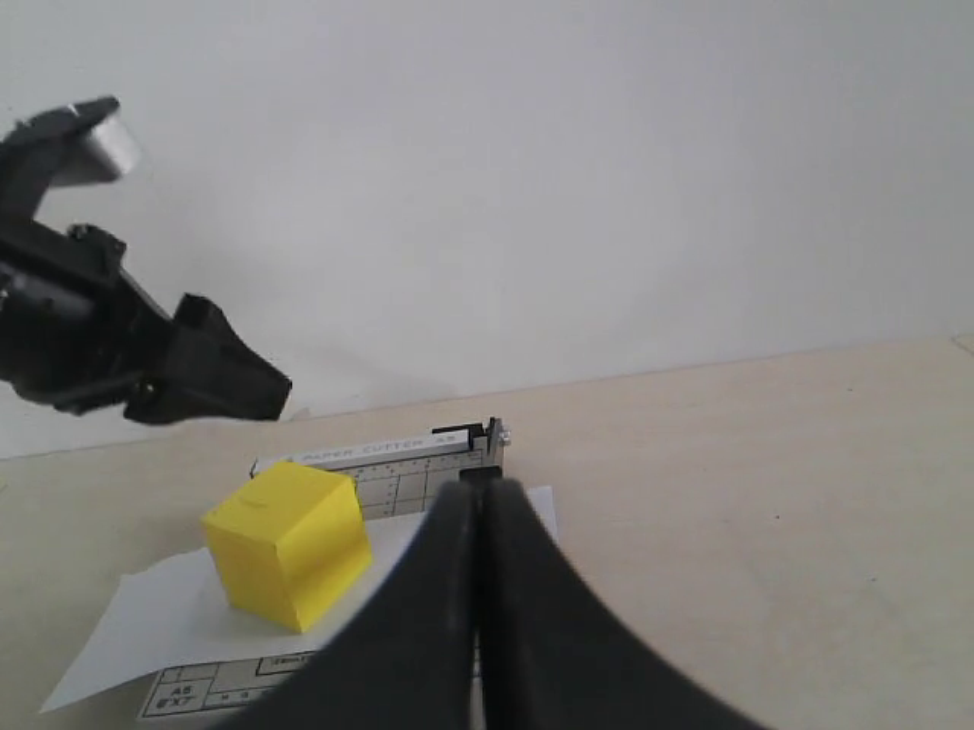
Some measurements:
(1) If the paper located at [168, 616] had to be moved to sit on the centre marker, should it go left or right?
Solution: right
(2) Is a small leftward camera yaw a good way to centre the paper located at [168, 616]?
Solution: yes
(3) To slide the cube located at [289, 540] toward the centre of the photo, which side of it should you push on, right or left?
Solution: left
